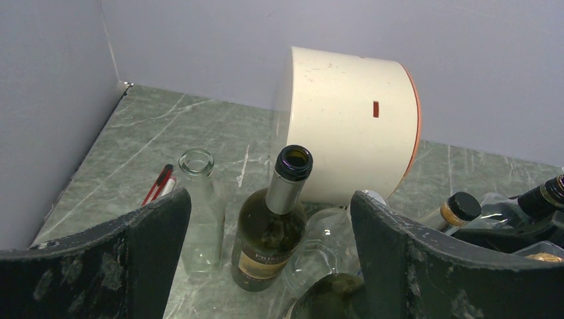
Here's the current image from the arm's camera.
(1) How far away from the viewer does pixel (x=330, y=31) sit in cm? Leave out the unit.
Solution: 53.6
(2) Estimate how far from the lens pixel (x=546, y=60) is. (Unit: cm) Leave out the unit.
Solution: 54.4
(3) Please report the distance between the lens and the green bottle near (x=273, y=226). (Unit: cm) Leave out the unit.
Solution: 28.2
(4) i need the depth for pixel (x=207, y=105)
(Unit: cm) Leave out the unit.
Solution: 64.3
